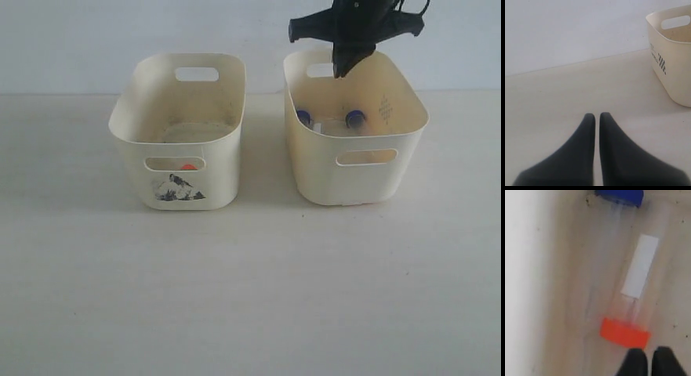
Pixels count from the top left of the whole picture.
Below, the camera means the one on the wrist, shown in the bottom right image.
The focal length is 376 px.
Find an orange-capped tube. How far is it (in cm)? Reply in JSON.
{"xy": [623, 331], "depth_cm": 26.0}
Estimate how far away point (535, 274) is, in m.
0.217
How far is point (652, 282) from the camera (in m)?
0.283
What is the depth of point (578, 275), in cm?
28.2
